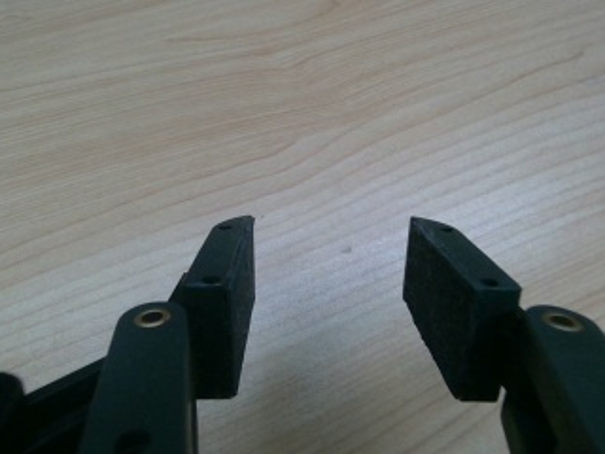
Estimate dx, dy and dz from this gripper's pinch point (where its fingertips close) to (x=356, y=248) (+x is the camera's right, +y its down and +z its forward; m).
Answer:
(0.013, 0.000, 0.036)

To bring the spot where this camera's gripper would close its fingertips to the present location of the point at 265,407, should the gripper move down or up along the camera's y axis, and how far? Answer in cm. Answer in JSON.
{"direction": "down", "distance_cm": 4.6}

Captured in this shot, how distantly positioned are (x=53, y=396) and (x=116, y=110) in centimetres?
15.6

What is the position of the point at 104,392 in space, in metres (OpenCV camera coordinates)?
(-0.026, 0.022, 0.053)

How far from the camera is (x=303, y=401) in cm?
12.2

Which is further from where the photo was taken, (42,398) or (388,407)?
(388,407)

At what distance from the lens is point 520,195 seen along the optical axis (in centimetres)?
16.2

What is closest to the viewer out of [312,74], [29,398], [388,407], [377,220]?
[29,398]

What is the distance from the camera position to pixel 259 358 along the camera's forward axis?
0.128 meters

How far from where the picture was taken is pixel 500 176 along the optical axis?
0.548ft

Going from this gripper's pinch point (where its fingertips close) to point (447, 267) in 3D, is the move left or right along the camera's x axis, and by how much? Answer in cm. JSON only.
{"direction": "right", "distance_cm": 2.2}

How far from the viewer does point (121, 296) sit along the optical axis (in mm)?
139

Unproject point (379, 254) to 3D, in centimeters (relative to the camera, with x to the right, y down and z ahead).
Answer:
(2.7, 1.0, 14.8)

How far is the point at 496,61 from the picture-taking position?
20.6 centimetres

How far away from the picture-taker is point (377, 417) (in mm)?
119

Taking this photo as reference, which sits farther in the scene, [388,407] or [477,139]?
[477,139]

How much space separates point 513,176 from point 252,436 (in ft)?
0.450

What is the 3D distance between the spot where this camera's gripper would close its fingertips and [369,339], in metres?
0.037

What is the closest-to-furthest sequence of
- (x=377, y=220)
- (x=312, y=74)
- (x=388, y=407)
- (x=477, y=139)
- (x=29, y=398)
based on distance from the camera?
(x=29, y=398), (x=388, y=407), (x=377, y=220), (x=477, y=139), (x=312, y=74)

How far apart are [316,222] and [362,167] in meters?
0.033

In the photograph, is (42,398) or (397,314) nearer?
(42,398)

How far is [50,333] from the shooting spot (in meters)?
0.131

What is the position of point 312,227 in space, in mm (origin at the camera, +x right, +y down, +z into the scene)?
(4, 0, 154)

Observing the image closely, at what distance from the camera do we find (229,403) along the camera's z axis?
0.121 m

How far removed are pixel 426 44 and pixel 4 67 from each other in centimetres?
21.6

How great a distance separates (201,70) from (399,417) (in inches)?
6.87

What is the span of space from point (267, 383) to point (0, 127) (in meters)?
0.165
